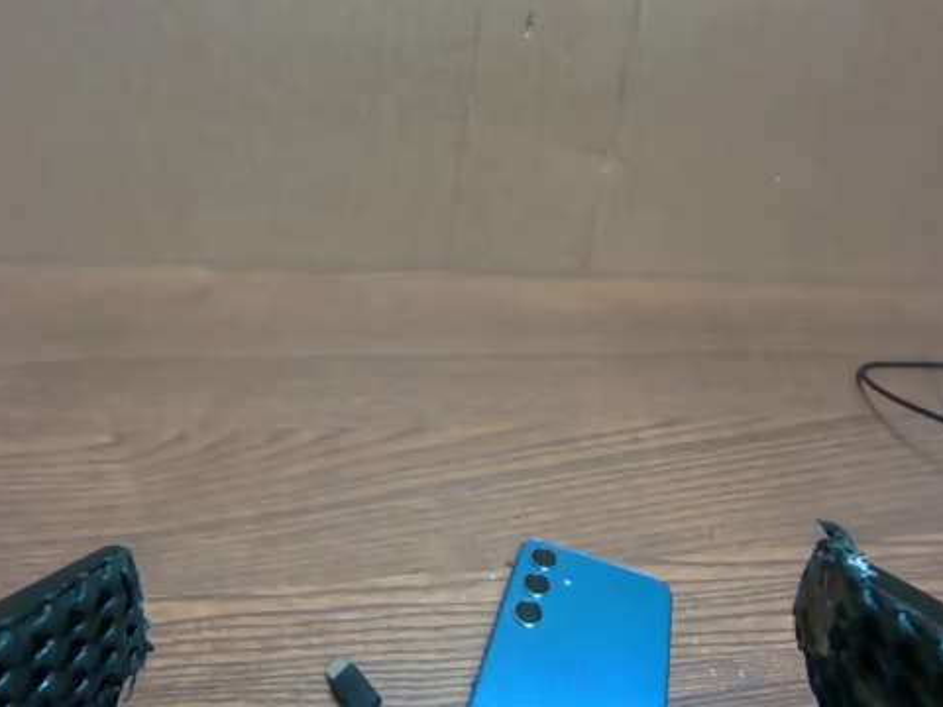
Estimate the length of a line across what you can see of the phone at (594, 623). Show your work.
Physical size ≈ 8.1 cm
Edge pixels: (496, 623), (670, 623)
Size in pixels = 670 − 496 = 174 px
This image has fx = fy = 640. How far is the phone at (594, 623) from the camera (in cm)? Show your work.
Depth = focal length × physical size ÷ size in pixels = 640 × 8.1 ÷ 174 = 29.8 cm
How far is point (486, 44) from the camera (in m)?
0.547
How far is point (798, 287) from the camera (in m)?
0.705
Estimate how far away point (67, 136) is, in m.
0.516
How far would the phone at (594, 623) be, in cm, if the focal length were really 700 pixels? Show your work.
Depth = focal length × physical size ÷ size in pixels = 700 × 8.1 ÷ 174 = 32.6 cm
